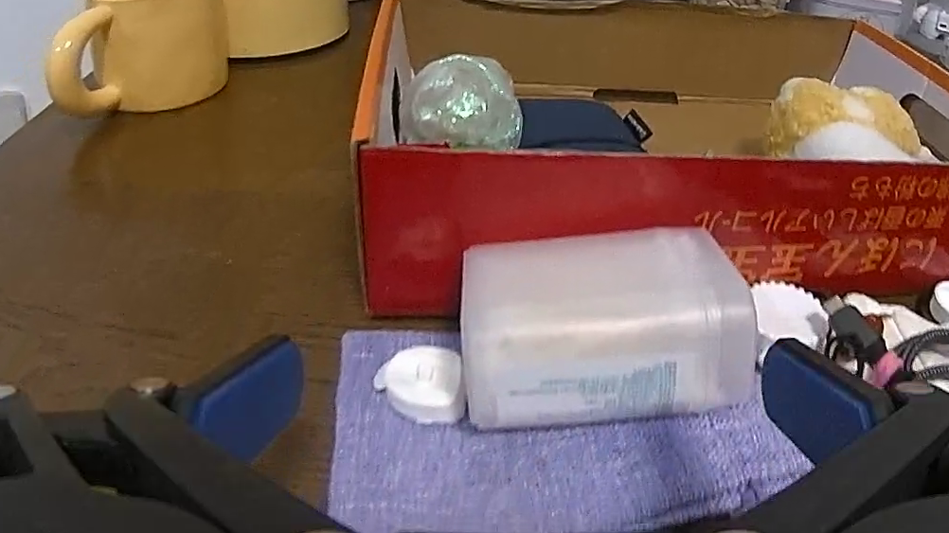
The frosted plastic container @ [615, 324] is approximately eight centimetres in width.
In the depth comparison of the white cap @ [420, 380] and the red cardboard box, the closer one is the white cap.
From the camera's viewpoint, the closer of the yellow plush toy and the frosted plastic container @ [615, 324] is the frosted plastic container.
